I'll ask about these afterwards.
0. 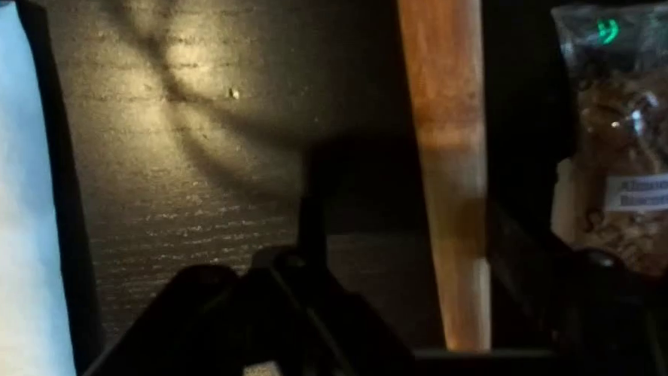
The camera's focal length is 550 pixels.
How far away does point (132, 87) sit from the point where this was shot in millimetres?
170 millimeters.
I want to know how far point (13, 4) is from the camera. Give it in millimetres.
157 millimeters.
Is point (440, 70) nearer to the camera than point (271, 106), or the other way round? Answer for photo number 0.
Point (440, 70).
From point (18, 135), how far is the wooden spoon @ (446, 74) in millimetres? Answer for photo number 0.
124 millimeters.
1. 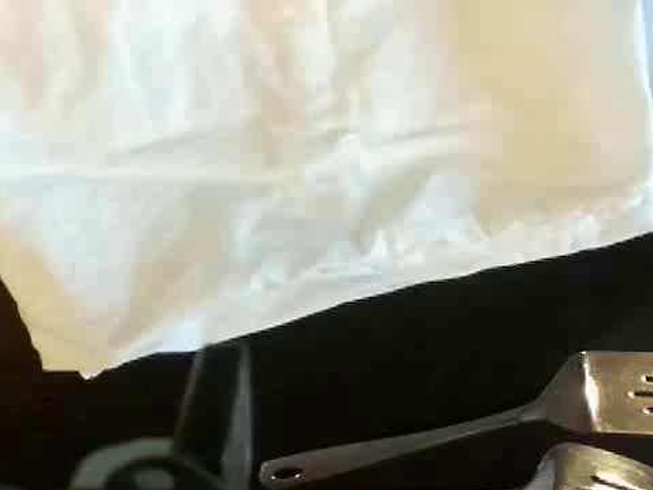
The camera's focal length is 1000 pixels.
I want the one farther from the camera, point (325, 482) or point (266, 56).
Point (325, 482).
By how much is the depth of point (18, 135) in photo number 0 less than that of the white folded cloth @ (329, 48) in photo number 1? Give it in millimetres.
322 millimeters.
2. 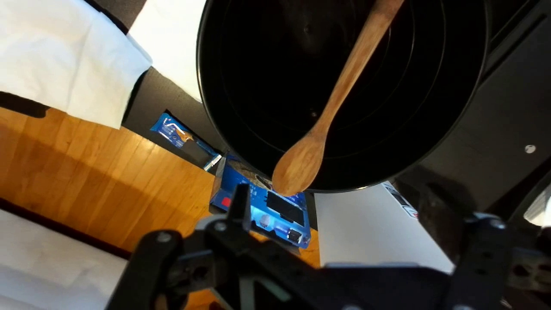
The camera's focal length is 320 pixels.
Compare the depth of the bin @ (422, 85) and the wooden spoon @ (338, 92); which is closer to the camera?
The wooden spoon.
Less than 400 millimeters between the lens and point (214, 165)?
No.
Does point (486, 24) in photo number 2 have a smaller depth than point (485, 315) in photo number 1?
Yes.
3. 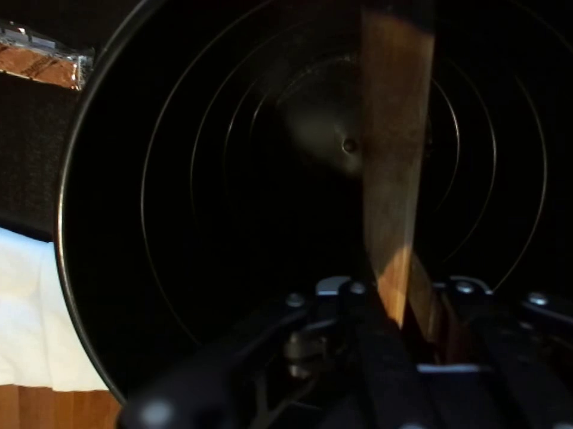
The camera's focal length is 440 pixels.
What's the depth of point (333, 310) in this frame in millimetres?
123 millimeters.
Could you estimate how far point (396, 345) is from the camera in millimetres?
93 millimeters.
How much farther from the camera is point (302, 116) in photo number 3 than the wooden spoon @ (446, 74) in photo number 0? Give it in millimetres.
272 millimeters.
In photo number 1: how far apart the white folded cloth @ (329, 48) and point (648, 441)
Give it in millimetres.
296 millimeters.
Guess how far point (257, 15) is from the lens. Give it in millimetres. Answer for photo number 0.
161 millimeters.
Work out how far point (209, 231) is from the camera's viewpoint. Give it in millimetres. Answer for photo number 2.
113 millimeters.
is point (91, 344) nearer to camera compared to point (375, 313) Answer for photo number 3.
No.
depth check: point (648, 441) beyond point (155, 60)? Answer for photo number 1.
Yes.
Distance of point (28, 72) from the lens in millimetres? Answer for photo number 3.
407 millimeters.
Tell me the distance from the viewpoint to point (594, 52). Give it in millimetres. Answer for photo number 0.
152 millimeters.
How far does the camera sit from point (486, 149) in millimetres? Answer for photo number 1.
502 millimeters.
